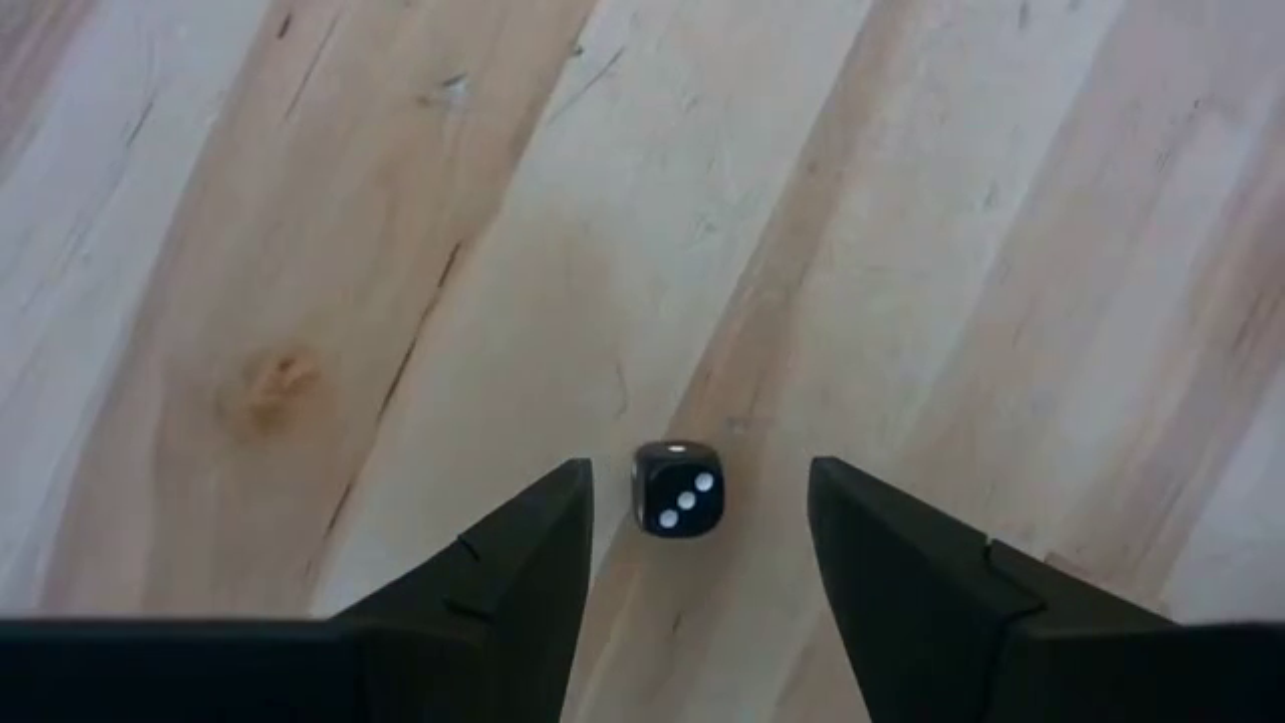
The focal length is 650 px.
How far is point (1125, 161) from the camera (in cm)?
13.3
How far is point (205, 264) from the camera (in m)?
0.10
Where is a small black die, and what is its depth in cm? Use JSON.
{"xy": [675, 464], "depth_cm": 10.9}
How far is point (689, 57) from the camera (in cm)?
11.2
